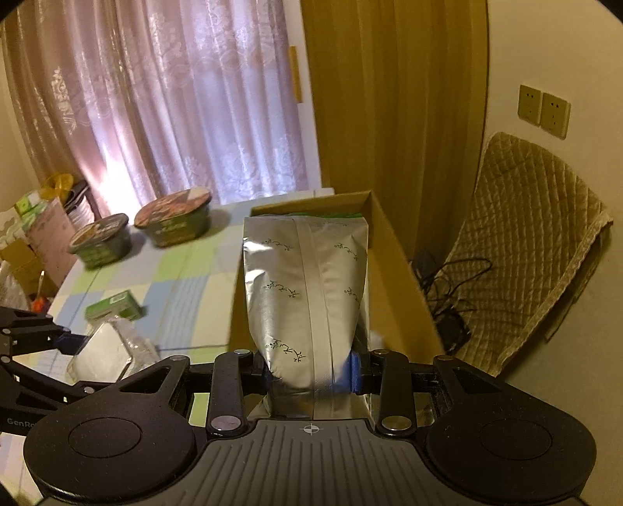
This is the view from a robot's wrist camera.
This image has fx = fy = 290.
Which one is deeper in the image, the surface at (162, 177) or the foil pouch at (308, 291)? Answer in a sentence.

In this photo, of the foil pouch at (308, 291) and the surface at (162, 177), the more distant one is the surface at (162, 177).

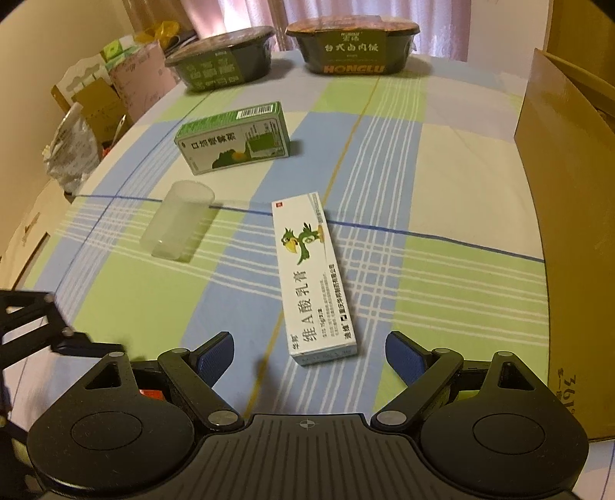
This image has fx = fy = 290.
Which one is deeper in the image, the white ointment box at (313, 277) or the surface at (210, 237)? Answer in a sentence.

In this photo, of the surface at (210, 237) and the white ointment box at (313, 277), the more distant one is the surface at (210, 237).

